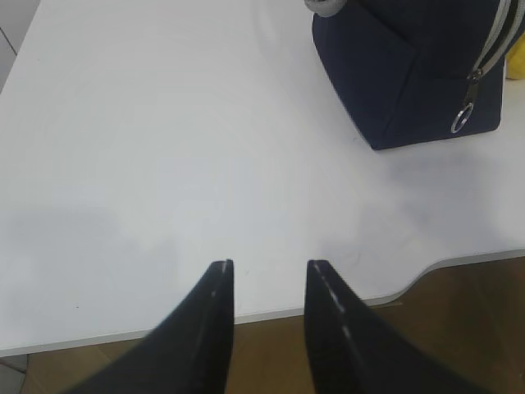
In which direction and by how much should the end effector translate sideways to align with the bag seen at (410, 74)? [inches]
4.7 right
How far forward, along the gripper's axis, is the bag from the tips of the jaws? [inches] Just the number.
10.0
wrist cam says up or down from the tool axis for the bag?
up
